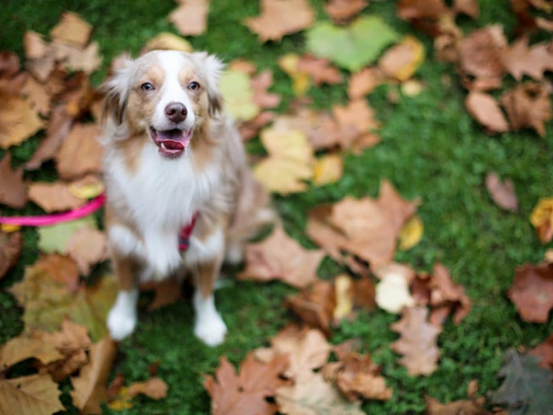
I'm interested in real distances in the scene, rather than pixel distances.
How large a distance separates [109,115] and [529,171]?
286cm

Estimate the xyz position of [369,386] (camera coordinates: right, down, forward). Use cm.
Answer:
(51, 99, 294)

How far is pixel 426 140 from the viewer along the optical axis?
393 cm

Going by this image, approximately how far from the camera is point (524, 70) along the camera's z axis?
3977 mm

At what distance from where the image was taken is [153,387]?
2915mm

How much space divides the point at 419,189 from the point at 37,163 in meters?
2.53

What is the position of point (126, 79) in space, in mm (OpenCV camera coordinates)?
(-708, -602, 2552)

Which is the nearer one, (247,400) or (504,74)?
(247,400)

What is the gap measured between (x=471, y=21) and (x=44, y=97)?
3258 mm

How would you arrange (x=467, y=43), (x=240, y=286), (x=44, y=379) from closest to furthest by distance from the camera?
(x=44, y=379) < (x=240, y=286) < (x=467, y=43)

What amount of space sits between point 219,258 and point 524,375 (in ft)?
6.06

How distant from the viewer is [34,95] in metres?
3.51

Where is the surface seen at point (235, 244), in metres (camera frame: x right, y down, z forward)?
(-0.26, 0.23, 3.41)

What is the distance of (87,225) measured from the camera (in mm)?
3289

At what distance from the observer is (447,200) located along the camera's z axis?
372cm

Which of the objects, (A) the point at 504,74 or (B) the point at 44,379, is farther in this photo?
(A) the point at 504,74

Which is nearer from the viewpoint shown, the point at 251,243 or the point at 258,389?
the point at 258,389

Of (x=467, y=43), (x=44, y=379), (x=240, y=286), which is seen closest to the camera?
(x=44, y=379)

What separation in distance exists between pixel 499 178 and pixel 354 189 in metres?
1.05

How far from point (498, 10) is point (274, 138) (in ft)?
7.19

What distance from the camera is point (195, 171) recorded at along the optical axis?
2.61 metres

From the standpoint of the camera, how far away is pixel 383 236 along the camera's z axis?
3.48m

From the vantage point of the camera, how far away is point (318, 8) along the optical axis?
13.9 ft
